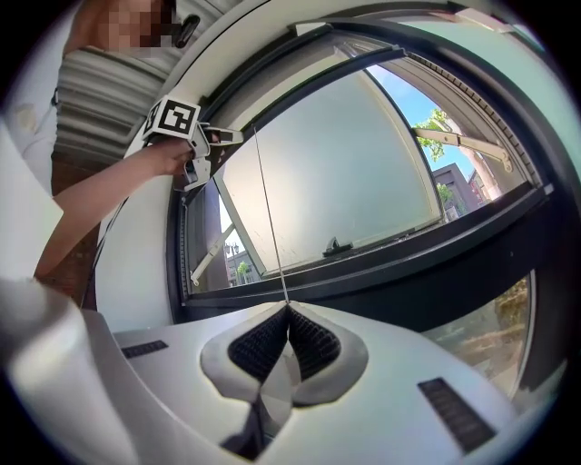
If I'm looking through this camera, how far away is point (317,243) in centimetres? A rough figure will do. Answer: Depth: 54 cm.
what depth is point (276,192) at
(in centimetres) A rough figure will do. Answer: Roughly 56 cm.
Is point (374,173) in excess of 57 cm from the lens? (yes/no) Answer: no
